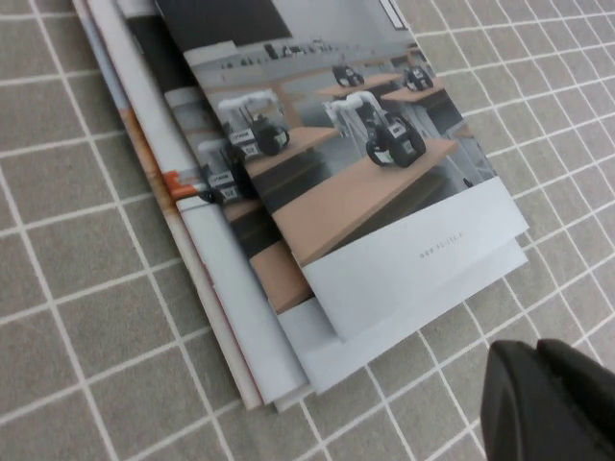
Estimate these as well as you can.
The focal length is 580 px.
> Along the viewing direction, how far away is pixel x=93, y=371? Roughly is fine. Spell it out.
Two hundred ninety-two millimetres.
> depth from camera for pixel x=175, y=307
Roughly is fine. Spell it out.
Three hundred twenty-five millimetres.
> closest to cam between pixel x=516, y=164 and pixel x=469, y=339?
Pixel x=469, y=339.
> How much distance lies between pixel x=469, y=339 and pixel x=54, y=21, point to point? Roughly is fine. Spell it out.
Three hundred fifty-one millimetres.
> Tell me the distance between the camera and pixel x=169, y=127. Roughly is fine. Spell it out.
Three hundred thirty-seven millimetres.
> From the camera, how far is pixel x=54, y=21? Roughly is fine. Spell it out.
Three hundred sixty-nine millimetres.
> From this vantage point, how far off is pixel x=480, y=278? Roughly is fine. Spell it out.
Four hundred twelve millimetres.
